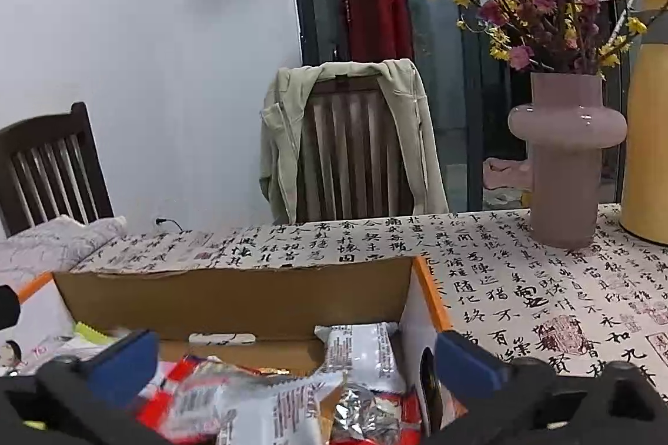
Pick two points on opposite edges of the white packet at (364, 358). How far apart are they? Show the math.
Physical size: about 4.8 cm
Opposite edges: (323, 361), (394, 357)
Apparent size = sqrt((394 - 323)^2 + (361 - 357)^2) = 71 px
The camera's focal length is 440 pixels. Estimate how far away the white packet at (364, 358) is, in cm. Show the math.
Distance from the camera = focal length * physical size / apparent size = 440 * 4.8 / 71 = 29.7 cm
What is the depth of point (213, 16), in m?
1.67
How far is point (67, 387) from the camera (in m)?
0.07
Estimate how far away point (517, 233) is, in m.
0.50
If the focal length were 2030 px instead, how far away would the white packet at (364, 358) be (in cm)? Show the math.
Distance from the camera = focal length * physical size / apparent size = 2030 * 4.8 / 71 = 137.2 cm
